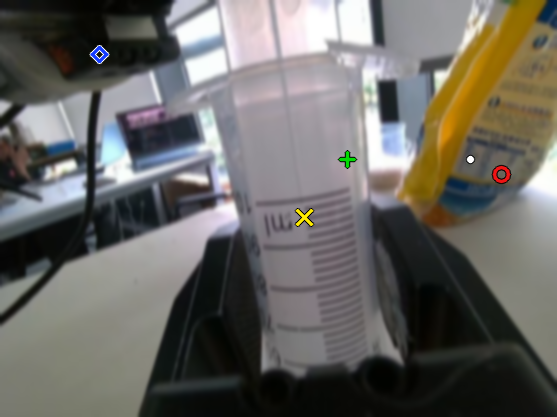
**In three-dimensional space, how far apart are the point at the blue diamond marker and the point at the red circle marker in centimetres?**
My estimate is 35.9 cm.

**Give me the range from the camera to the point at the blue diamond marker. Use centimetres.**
11.3 cm, roughly.

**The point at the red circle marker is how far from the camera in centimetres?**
That's 33.4 cm.

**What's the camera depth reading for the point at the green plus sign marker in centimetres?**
That's 7.4 cm.

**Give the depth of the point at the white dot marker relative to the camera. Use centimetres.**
32.9 cm or so.

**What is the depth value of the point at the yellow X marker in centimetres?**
It's 7.3 cm away.

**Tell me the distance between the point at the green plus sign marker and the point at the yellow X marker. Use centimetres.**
The distance is about 1.6 cm.

